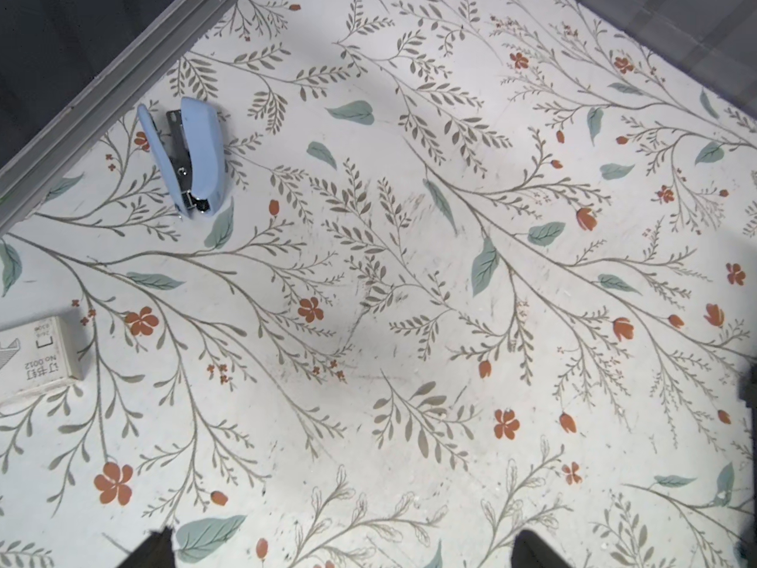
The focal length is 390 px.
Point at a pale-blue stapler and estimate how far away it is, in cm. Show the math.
Pixel: (193, 172)
Endpoints: (157, 163), (223, 148)
Size in pixels = √((223 - 157)² + (163 - 148)²) = 68 px
Real size ≈ 3.5 cm
Depth = focal length × real size / size in pixels = 390 × 3.5 / 68 = 20.1 cm
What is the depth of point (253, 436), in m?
0.20
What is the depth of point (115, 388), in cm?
19.9
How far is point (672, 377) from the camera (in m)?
0.25
